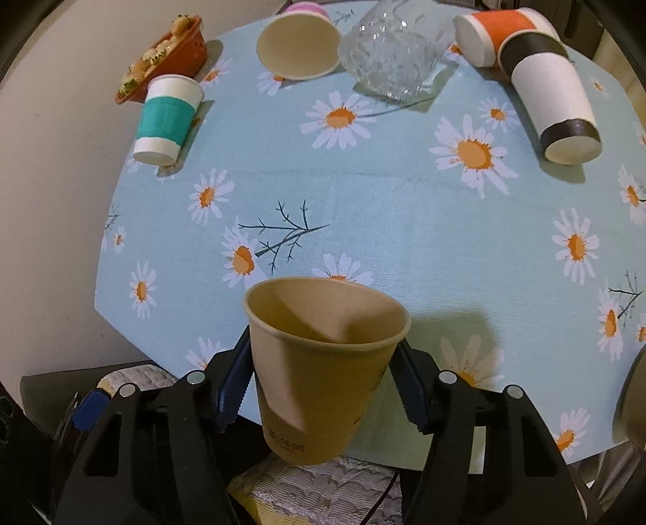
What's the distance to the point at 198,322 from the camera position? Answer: Approximately 19.2 centimetres
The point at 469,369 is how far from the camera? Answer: Approximately 12.5 centimetres
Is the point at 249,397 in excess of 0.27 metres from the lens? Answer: No
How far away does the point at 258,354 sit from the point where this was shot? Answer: Approximately 8.5 centimetres
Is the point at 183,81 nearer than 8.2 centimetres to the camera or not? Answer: No
